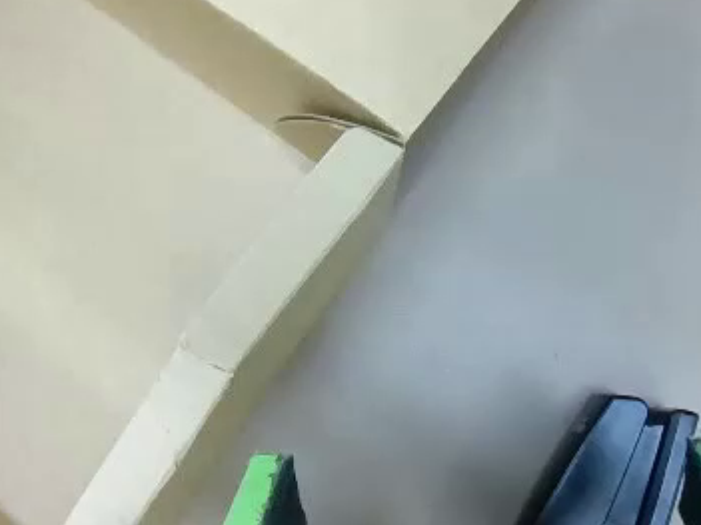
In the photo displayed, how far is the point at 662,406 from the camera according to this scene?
0.818 ft

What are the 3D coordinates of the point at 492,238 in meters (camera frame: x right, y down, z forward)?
(0.052, -0.009, 0.261)

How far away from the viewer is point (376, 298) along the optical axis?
10.19 inches

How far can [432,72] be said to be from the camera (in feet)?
0.602

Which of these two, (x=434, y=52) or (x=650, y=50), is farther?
(x=650, y=50)

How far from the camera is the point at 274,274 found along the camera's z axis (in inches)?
6.90

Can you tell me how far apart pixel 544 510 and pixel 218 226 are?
0.152 m

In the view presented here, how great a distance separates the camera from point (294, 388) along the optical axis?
25.5 centimetres

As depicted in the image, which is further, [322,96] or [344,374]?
[344,374]

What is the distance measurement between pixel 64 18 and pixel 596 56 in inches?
8.75

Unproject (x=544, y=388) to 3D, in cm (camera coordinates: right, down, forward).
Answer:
(7.0, 4.6, 25.2)

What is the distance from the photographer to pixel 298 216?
0.580 ft

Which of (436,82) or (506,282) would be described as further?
(506,282)

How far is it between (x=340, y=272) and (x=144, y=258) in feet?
0.264

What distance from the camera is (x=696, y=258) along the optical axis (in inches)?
10.13

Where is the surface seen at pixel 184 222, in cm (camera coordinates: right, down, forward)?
(-6.2, -1.5, 26.4)

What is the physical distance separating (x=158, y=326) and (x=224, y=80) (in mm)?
92

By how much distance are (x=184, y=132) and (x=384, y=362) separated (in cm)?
11.5

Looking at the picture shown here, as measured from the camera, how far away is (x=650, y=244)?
0.259m

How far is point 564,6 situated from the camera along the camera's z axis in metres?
0.274

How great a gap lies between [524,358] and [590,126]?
9.4cm
